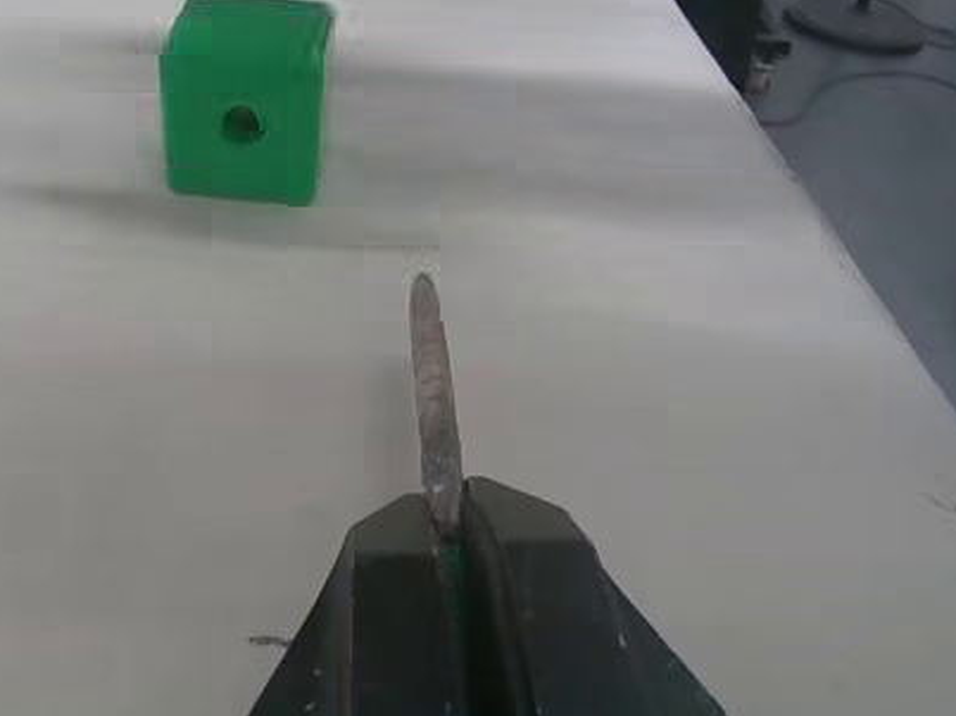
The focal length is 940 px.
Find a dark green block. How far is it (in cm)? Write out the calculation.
Pixel: (246, 55)
Opposite edges: (162, 90), (323, 103)
Size in the image = √((323 - 162)² + (103 - 90)²) = 162 px
Physical size ≈ 2.8 cm
Distance from the camera = focal length × physical size / size in the image = 940 × 2.8 / 162 = 16.2 cm
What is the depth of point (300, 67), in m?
0.160
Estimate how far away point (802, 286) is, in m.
0.174
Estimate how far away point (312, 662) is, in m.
0.072
